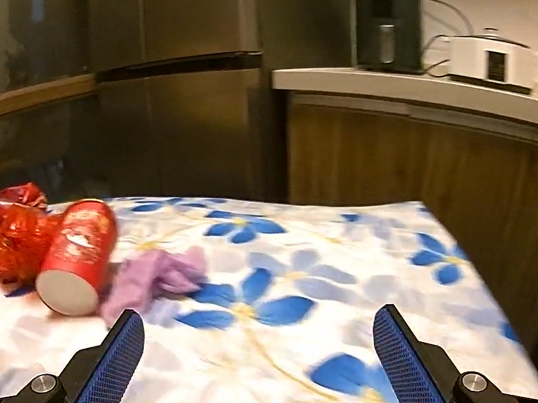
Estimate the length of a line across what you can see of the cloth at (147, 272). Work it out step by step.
Actual size: about 3.8 cm
Endpoints: (140, 254), (157, 297)
Size in pixels = sqrt((157 - 140)^2 + (297 - 254)^2) = 46 px
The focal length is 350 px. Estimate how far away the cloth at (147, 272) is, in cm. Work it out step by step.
Depth = focal length * actual size / size in pixels = 350 * 3.8 / 46 = 28.9 cm
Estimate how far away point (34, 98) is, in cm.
100.2
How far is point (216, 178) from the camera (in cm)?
94.9
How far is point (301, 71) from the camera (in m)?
0.812
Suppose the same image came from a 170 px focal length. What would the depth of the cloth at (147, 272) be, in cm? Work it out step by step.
Depth = focal length * actual size / size in pixels = 170 * 3.8 / 46 = 14.0 cm
